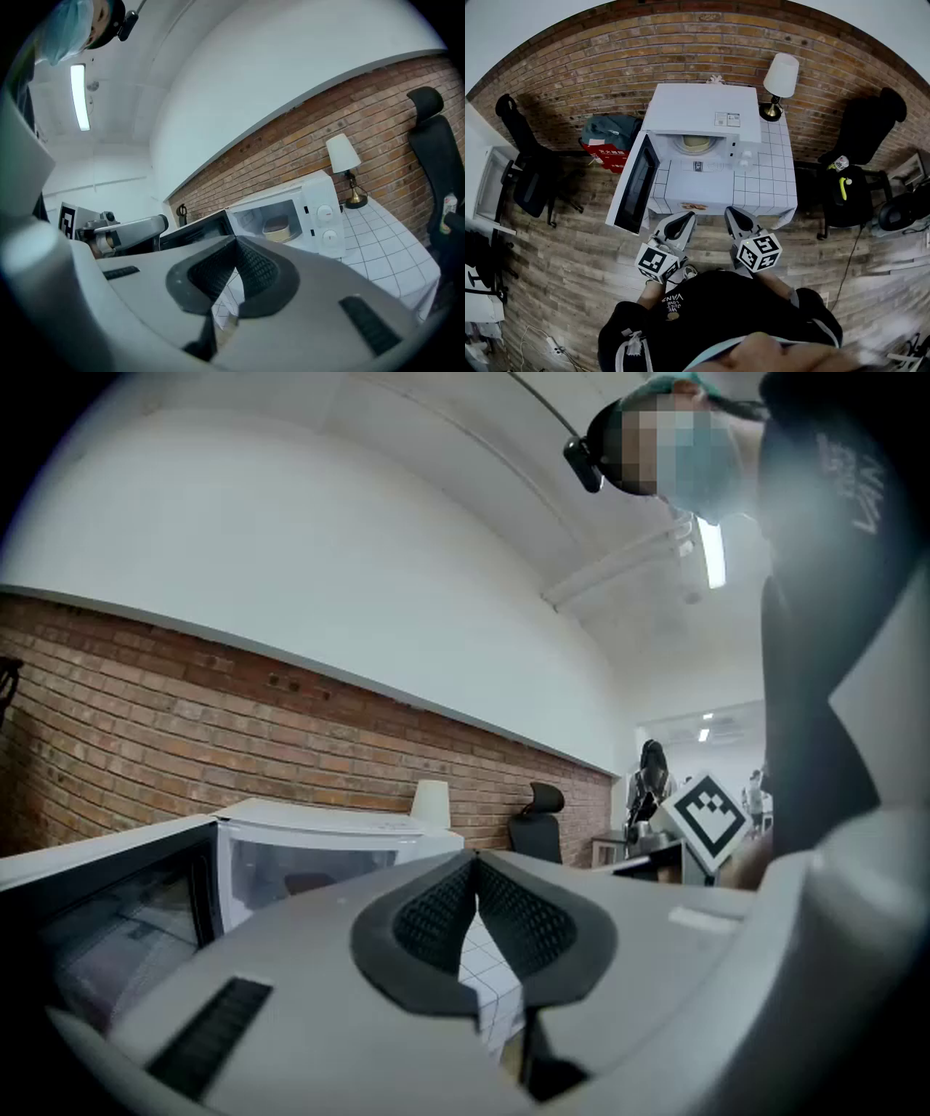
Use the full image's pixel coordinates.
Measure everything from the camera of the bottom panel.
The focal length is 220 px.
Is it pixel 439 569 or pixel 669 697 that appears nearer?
pixel 439 569

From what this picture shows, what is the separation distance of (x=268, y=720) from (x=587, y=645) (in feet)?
9.293

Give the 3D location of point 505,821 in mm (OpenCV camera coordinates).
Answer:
(226, 452, 1191)

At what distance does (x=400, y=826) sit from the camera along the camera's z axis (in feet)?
1.393

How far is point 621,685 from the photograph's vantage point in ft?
8.503

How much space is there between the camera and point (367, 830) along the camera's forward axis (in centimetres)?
34.6

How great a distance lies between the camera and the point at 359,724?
787 millimetres

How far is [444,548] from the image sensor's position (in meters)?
1.042

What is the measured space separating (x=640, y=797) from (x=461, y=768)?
4.362ft

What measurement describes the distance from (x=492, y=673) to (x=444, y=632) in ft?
1.055

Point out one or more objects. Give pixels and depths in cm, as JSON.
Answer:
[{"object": "microwave", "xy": [314, 847], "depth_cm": 28.3}]

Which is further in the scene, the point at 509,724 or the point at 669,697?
the point at 669,697

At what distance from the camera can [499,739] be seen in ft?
4.107

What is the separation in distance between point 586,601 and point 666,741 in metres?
2.038

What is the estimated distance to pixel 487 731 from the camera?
1200 mm

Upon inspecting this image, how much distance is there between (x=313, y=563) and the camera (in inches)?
22.97

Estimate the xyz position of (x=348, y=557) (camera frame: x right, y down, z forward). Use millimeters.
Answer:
(-481, -763, 679)

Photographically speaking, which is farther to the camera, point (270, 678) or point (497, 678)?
point (497, 678)
